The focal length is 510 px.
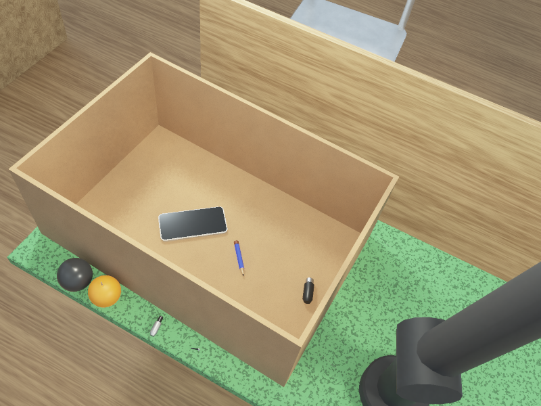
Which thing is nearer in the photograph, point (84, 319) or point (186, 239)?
point (186, 239)

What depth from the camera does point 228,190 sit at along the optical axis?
1.206m

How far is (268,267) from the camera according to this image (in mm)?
1101

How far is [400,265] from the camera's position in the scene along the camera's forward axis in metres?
1.139

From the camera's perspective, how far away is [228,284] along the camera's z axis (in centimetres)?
106.9

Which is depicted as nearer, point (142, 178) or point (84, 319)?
point (142, 178)

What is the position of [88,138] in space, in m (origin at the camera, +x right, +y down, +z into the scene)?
(-0.377, -0.134, 1.069)

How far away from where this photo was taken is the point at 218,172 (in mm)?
1233

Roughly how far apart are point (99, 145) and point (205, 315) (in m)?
0.459

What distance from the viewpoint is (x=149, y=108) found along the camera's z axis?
1225mm

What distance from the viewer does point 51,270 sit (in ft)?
3.449

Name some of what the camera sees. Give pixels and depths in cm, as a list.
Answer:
- pencil (239,256): 109.7 cm
- plug (308,290): 105.6 cm
- phone (192,224): 113.4 cm

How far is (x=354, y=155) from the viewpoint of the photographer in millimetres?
1016

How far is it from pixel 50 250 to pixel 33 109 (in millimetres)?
1358

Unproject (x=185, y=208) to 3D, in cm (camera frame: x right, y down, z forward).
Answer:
(-19.2, 1.1, 116.6)

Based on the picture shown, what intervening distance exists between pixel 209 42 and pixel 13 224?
104.4 cm

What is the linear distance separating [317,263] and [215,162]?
0.356m

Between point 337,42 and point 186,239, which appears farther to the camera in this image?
point 337,42
